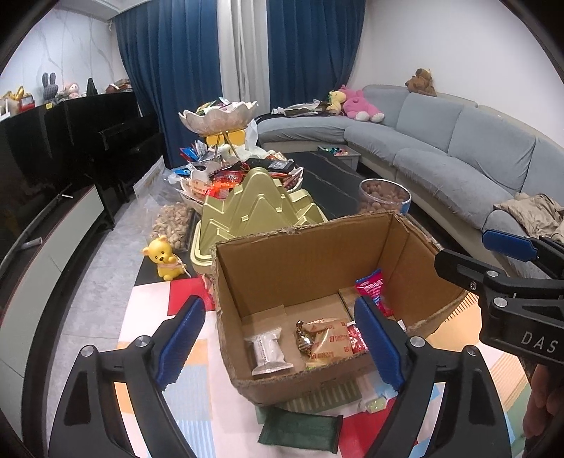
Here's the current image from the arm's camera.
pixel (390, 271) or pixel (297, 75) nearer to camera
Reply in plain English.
Pixel (390, 271) is nearer the lens.
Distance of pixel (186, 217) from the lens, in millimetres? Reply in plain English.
I'd say 520 mm.
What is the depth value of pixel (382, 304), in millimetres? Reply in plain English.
It's 284 mm away.
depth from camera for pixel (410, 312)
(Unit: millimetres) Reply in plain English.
Roughly 252 mm.
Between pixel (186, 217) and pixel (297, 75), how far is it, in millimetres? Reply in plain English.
2422 mm or so.
